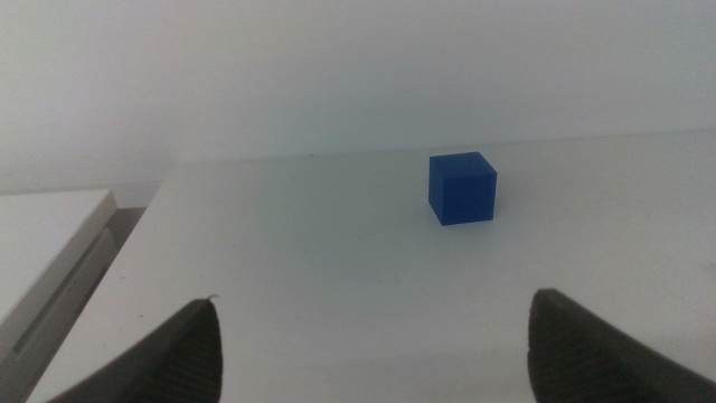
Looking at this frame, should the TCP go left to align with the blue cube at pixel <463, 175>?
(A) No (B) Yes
(A) No
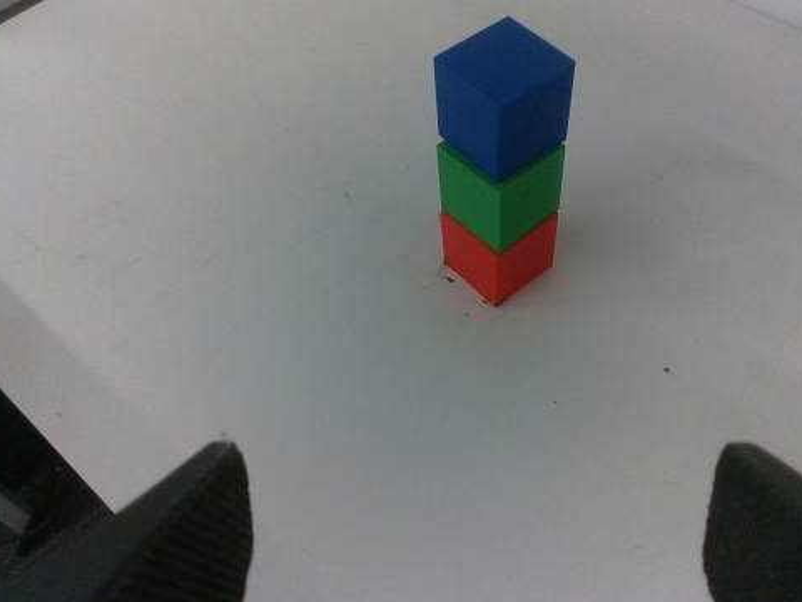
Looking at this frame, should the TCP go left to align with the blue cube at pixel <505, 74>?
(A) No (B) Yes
(A) No
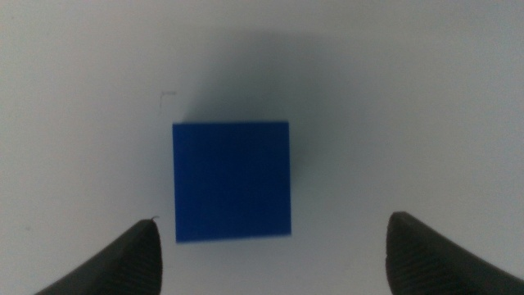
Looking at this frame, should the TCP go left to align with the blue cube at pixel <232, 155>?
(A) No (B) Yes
(B) Yes
